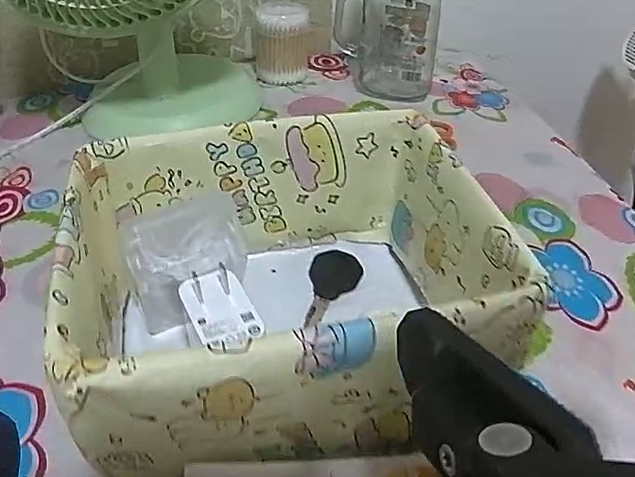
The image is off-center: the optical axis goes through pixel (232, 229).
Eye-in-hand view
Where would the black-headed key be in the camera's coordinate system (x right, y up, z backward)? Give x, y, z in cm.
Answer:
(5.4, -1.2, -33.0)
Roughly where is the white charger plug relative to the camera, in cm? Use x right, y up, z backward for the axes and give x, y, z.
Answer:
(-0.8, -2.5, -24.6)
